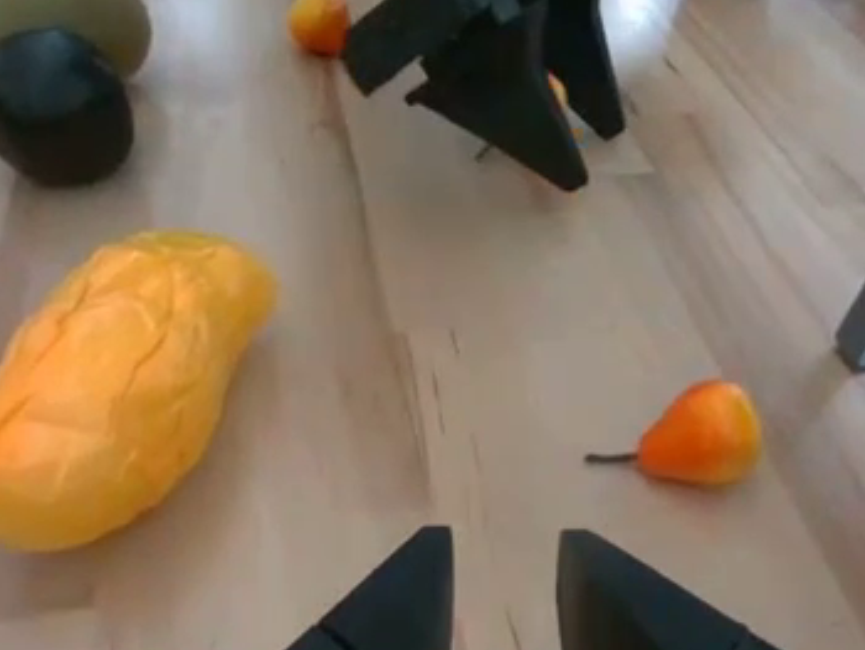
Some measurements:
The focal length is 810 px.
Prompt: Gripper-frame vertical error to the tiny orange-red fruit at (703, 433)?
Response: down by 2.9 cm

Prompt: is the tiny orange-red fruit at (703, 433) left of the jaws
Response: no

